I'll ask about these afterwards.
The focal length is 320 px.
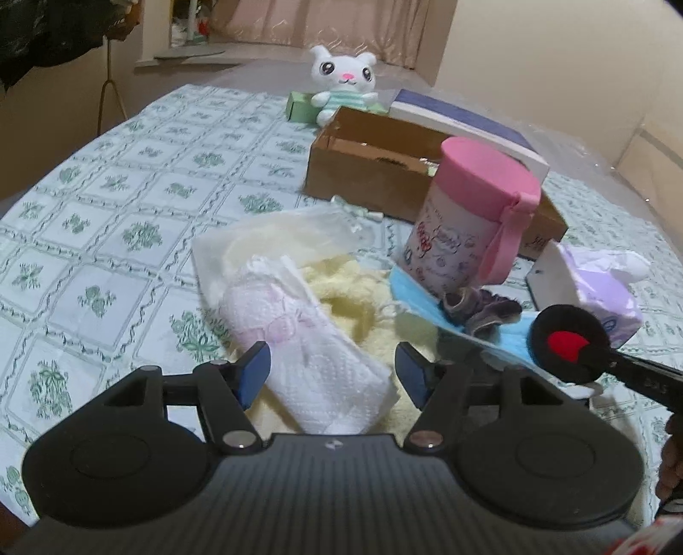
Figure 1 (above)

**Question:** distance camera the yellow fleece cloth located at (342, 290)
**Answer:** Around 23.5 centimeters.

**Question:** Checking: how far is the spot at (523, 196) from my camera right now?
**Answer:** Around 18.8 centimeters.

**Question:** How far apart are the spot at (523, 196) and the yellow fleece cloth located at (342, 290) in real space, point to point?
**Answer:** Around 14.9 centimeters.

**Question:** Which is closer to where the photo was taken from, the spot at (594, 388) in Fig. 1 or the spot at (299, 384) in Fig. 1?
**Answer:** The spot at (299, 384) in Fig. 1.

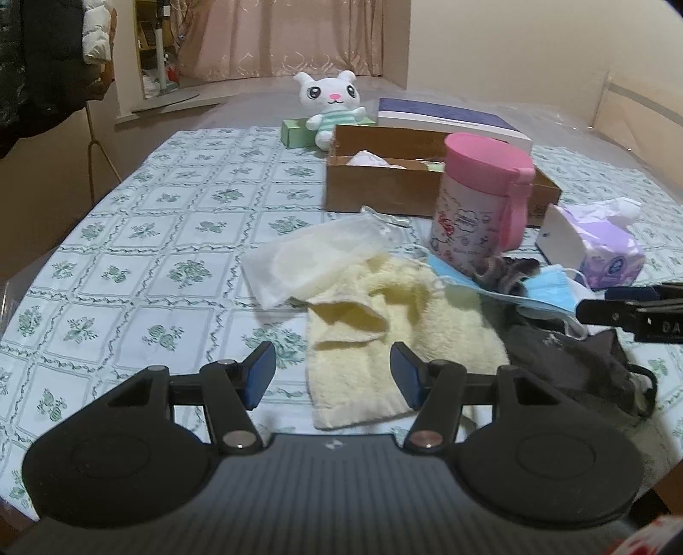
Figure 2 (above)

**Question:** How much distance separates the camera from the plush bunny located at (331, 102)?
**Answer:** Around 54.5 centimeters.

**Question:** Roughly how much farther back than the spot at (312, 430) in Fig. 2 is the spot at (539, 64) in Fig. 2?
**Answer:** Around 93.6 centimeters.

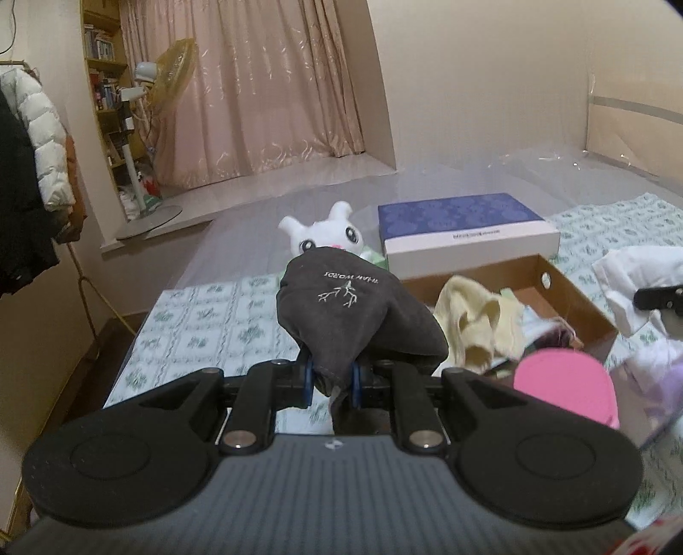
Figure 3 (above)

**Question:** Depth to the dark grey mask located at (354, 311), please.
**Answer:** Around 13.5 centimeters.

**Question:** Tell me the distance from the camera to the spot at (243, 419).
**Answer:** Around 6.6 centimeters.

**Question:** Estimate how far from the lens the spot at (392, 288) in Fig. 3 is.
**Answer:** Around 15.1 centimeters.

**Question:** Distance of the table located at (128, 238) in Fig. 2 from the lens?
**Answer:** Around 35.8 centimeters.

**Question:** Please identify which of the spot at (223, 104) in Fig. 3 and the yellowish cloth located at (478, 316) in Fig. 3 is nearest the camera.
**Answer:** The yellowish cloth located at (478, 316) in Fig. 3.

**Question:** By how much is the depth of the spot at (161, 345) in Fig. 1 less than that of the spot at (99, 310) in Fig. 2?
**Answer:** 5.9 centimeters.

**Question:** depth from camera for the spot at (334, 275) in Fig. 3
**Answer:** Around 15.7 centimeters.

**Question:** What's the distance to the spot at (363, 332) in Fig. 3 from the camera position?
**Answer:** Around 12.9 centimeters.

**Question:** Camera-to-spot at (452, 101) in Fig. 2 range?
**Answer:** Around 113.2 centimeters.

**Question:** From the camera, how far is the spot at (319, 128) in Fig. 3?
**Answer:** Around 188.9 centimeters.

